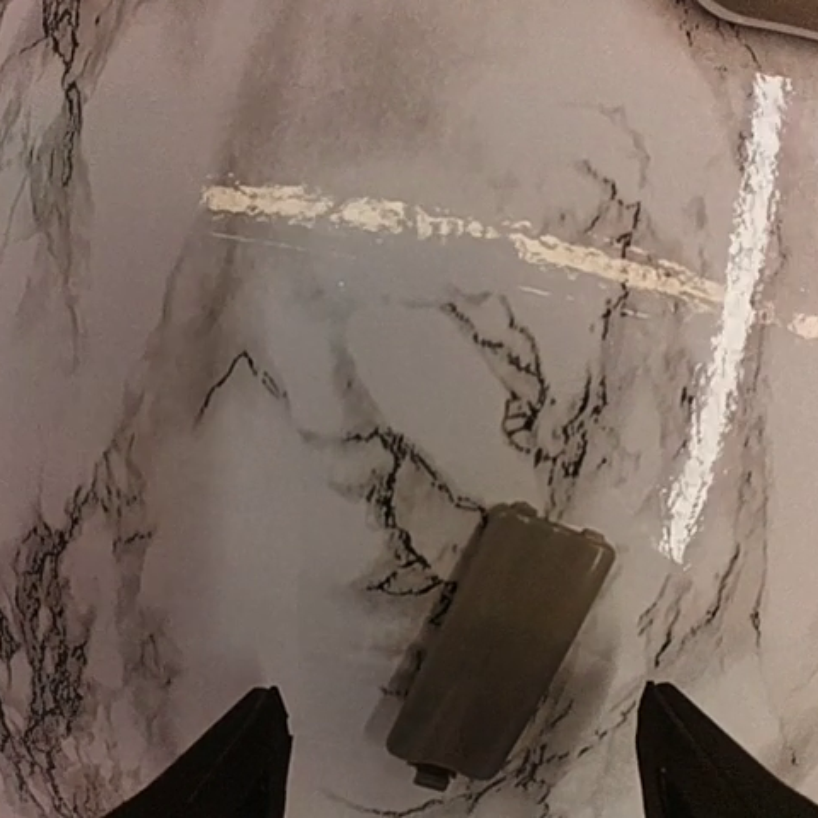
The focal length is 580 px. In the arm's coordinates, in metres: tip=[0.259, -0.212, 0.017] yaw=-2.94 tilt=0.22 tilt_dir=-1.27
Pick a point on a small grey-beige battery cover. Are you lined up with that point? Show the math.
Small grey-beige battery cover: pixel (534, 578)
Spot straight below the gripper: (462, 698)
Error right in the picture ≈ 0.012 m
Error up in the picture ≈ 0.024 m
Picture right, in the arm's axes = (cos(yaw), sin(yaw)) = (cos(-2.94), sin(-2.94)) = (-0.980, -0.200)
Picture up, in the arm's axes = (-sin(yaw), cos(yaw)) = (0.200, -0.980)
Move = error right × picture right + error up × picture up = 0.012 × (-0.980, -0.200) + 0.024 × (0.200, -0.980) = (-0.007, -0.026) m
New position = tip + move = (0.259, -0.212) + (-0.007, -0.026) = (0.252, -0.238) m
Length of the move = √((-0.007)² + (-0.026)²) = 0.027 m
Lined up (within 0.02 m)? 0.027 ≥ 0.02, so no
